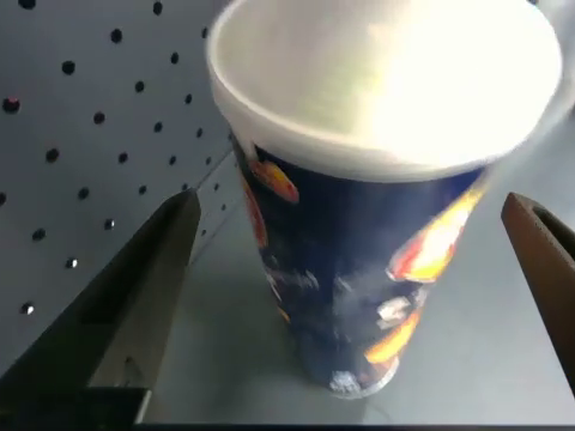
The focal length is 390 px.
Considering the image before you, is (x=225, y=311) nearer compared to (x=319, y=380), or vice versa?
(x=319, y=380)

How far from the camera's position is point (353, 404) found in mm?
230

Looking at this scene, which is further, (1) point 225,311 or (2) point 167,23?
(1) point 225,311

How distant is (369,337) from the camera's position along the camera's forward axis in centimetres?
14.5

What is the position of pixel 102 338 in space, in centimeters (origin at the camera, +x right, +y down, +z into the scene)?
(-3.4, 2.3, 7.7)

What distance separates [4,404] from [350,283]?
0.078 m

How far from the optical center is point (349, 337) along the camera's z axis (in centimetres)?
14.5

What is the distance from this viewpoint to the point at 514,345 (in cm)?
23.6

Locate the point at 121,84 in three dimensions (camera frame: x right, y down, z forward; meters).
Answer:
(-0.080, -0.063, 0.200)

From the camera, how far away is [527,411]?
0.214m

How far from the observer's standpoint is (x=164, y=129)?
9.24 inches

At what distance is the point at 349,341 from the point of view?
5.87 inches

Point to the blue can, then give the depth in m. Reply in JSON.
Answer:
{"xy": [359, 263], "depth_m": 0.103}

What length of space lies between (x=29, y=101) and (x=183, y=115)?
0.286ft

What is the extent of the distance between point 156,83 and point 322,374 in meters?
0.177

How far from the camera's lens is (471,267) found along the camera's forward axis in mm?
272

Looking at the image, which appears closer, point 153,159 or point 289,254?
point 289,254

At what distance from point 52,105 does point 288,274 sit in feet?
0.426
